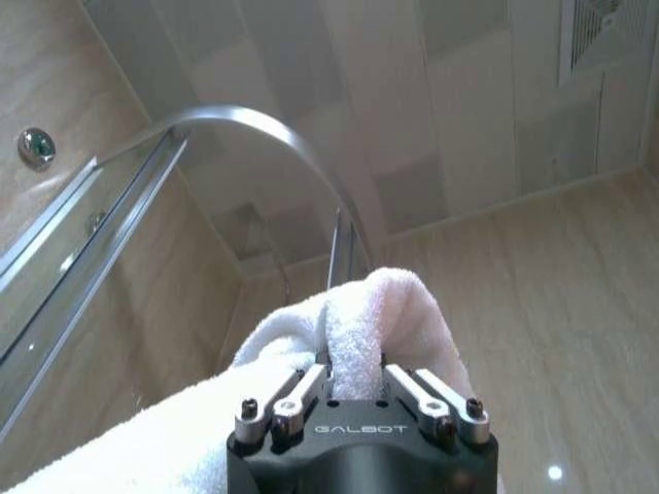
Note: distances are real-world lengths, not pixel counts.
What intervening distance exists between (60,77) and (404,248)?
4.948ft

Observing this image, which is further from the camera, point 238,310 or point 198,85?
point 238,310

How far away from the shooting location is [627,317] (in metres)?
1.105

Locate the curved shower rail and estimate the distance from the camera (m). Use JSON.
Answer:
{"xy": [268, 129], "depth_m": 1.090}

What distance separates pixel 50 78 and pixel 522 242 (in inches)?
74.66

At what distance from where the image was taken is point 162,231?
1529 mm

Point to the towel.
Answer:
(375, 314)

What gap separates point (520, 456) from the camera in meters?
0.998

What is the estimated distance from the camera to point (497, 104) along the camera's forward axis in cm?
134.4

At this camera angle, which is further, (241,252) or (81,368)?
(241,252)

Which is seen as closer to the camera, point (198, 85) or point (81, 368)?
point (81, 368)

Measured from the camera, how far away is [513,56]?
1249 mm

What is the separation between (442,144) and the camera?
1449mm

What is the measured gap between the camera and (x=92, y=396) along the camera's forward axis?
3.659 feet

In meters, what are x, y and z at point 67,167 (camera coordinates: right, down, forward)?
(-0.956, -0.231, 1.196)

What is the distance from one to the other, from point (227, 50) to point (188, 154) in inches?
18.16

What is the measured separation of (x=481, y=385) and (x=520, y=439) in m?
0.171

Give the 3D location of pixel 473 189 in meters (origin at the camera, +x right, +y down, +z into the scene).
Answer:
(0.650, -0.219, 1.549)

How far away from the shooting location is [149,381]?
132.1 cm
